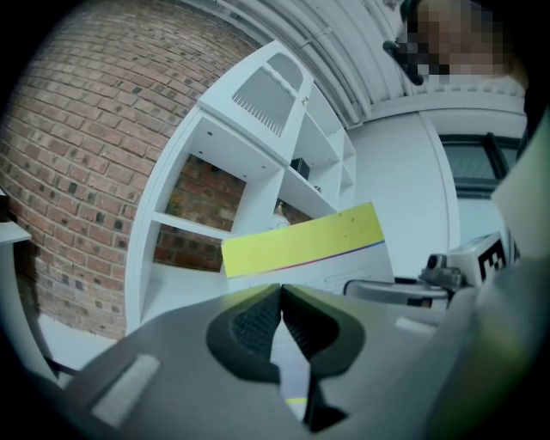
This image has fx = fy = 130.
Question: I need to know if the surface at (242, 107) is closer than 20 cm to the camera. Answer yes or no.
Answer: no

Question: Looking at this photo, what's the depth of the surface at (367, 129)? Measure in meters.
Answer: Close to 1.243 m.

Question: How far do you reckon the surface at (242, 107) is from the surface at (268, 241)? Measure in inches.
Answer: About 14.1 in, straight-line.

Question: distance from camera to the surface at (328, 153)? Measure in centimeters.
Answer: About 68.0 cm.

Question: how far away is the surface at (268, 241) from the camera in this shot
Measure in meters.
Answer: About 0.143 m.

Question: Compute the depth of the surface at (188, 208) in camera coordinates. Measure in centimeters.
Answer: It's roughly 46.8 cm from the lens.

